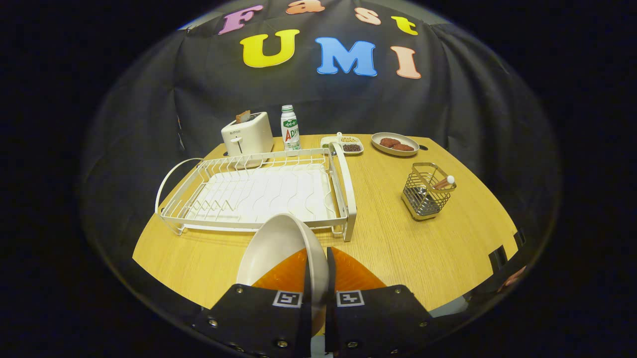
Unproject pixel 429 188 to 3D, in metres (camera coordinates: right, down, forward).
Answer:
(0.176, 0.005, 0.226)

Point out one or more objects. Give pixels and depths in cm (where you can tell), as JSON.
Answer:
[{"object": "white toaster", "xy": [247, 136], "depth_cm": 41.3}, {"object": "pale plate", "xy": [278, 248]}, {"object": "bottle", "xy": [290, 128], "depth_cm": 46.3}, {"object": "small divided dish", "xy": [343, 144]}, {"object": "spoon", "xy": [444, 182]}, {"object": "wooden worktop", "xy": [398, 248], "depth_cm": 23.6}]

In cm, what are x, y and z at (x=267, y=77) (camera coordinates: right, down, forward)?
(-27.3, -62.4, 61.4)

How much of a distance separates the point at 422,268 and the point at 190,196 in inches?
23.24

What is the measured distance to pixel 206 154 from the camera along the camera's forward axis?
758mm

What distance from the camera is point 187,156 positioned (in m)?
0.705

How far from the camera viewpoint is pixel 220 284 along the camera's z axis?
0.175 meters

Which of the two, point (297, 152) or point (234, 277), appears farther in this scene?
point (297, 152)

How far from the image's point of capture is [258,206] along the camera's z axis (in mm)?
339

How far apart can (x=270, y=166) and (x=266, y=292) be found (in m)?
0.443

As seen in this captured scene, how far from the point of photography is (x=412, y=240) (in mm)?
245

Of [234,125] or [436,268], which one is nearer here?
[436,268]

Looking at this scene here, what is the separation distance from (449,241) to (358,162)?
0.375 m

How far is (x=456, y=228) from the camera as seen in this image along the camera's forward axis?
24.0 centimetres

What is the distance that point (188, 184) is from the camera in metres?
0.315

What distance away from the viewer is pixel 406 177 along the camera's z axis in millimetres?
417

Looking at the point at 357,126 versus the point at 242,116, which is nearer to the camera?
the point at 242,116

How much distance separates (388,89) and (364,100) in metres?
0.179
